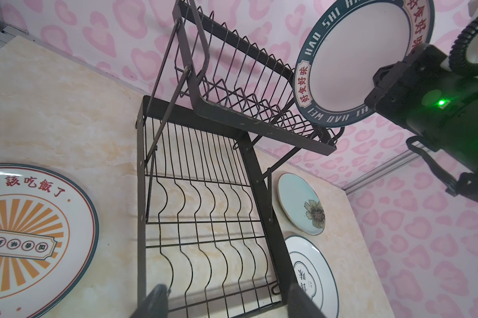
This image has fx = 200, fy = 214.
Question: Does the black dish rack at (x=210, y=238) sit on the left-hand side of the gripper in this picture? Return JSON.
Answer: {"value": true}

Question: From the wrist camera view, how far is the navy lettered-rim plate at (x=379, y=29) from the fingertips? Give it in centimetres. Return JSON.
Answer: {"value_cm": 39.8}

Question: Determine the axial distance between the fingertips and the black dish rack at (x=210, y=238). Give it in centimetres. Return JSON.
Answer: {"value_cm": 25.3}

